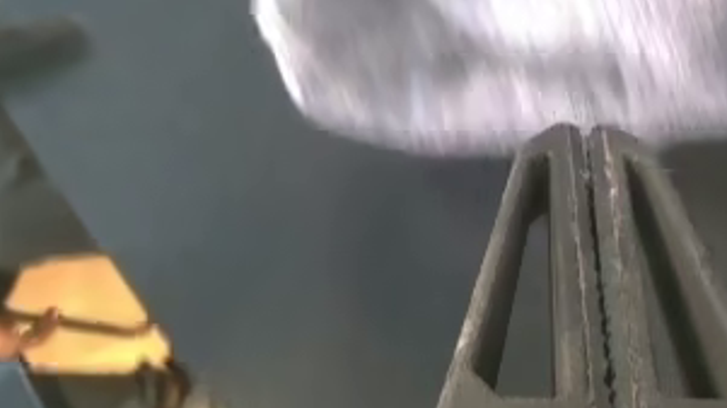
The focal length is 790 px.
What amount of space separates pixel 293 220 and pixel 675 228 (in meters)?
0.285

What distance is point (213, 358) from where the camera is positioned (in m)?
0.422

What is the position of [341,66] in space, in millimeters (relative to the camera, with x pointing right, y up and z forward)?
(-5, 38, 220)

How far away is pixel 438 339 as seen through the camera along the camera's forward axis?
1.004 ft

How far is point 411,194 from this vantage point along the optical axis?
1.057 feet

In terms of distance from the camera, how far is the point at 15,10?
640 millimetres

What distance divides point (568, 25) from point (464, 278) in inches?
5.67

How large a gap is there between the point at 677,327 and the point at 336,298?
261mm

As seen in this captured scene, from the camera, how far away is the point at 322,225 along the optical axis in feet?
1.193

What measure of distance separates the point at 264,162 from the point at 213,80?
6.7 centimetres

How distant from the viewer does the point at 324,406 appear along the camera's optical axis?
355 millimetres

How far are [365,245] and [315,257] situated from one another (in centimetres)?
3.4

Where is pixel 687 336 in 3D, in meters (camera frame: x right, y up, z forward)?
(0.041, -0.017, 0.094)

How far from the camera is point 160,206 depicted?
46.8cm

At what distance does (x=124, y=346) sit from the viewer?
1509mm

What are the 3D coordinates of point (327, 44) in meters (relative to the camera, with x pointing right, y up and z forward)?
(-0.009, 0.043, 0.217)

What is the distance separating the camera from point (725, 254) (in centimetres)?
21.9
